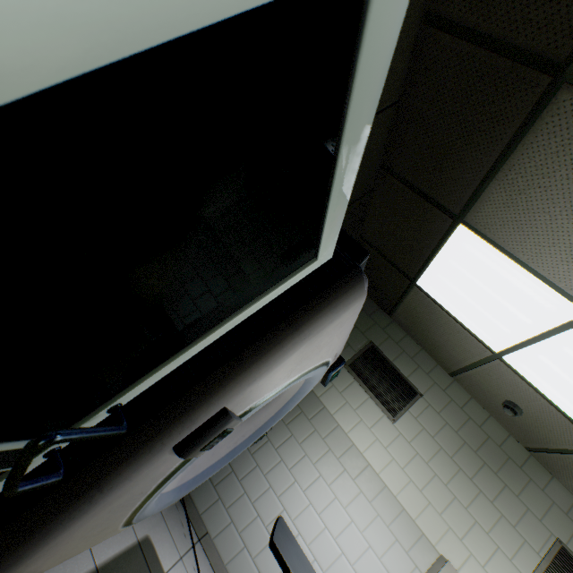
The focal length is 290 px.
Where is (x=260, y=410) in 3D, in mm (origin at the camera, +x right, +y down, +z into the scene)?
(-230, 1116, 2578)

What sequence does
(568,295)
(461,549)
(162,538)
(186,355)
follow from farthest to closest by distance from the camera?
1. (461,549)
2. (162,538)
3. (568,295)
4. (186,355)

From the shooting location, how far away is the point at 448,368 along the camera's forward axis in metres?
3.48

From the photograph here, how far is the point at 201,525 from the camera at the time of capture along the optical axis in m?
2.98

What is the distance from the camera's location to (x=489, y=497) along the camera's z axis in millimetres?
2990

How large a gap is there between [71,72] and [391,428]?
3846mm

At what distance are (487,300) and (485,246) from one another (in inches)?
21.0

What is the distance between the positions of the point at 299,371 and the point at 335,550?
8.25ft

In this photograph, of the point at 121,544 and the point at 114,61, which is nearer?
the point at 114,61

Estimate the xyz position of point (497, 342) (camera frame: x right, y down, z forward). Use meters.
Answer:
(1.90, 0.50, 2.58)

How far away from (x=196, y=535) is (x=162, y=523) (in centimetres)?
60

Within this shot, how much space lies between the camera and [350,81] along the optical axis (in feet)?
1.83

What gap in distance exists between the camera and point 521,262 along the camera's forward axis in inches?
78.3

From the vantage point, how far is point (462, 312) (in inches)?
107

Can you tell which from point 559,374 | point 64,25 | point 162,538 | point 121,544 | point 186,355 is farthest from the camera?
point 162,538

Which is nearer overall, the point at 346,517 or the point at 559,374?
the point at 559,374

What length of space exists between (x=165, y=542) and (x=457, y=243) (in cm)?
350

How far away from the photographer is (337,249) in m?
1.54

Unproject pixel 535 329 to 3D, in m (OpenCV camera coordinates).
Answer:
(1.90, 0.33, 2.19)

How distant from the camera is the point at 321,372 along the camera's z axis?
7.14 ft

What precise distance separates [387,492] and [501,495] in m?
1.18

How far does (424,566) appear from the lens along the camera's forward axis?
2.77 metres

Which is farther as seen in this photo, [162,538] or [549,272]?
[162,538]
